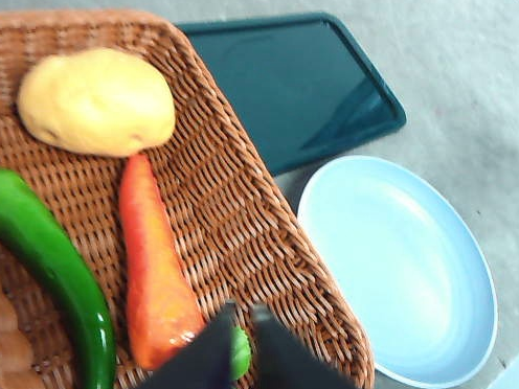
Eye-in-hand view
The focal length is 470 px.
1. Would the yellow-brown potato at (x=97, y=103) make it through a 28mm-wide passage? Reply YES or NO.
NO
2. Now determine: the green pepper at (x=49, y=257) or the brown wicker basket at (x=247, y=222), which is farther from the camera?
the brown wicker basket
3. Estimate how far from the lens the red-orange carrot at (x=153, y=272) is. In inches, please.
10.5in
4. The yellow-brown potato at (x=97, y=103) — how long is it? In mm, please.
91mm
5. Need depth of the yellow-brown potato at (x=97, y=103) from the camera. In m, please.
0.277m
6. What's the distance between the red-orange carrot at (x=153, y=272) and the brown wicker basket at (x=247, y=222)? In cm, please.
7.6cm
